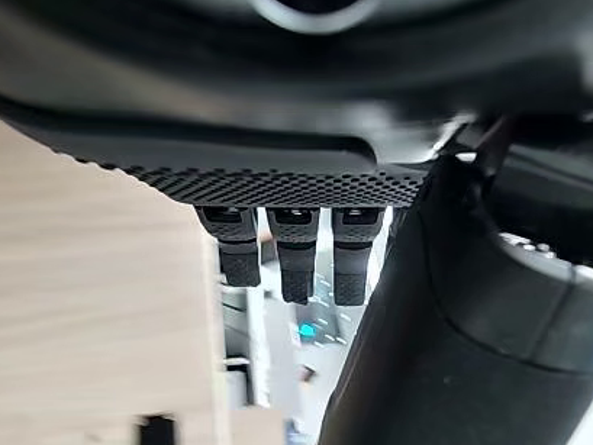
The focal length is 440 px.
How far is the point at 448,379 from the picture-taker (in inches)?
1.98

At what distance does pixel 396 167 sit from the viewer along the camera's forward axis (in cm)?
7.5

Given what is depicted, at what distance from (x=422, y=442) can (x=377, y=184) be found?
4.8 centimetres

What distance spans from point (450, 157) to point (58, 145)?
5.3 centimetres

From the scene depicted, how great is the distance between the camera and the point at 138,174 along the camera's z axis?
0.260ft

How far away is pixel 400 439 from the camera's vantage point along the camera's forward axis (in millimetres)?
54

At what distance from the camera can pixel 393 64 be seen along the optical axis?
4.8 cm

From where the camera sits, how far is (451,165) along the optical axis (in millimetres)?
56

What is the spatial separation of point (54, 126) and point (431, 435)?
0.062m

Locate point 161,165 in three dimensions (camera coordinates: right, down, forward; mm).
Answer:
(-20, -8, 70)

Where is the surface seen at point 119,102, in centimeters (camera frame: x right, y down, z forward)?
(-2.0, -1.3, 5.6)

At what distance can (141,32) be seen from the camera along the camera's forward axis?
0.049 m

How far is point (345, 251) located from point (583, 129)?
0.406 feet

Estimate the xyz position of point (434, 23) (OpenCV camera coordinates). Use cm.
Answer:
(1.4, -1.9, 4.5)

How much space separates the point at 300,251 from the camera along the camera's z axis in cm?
17.8

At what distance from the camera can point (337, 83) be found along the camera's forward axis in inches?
1.97

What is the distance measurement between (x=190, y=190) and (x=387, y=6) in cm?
6.3
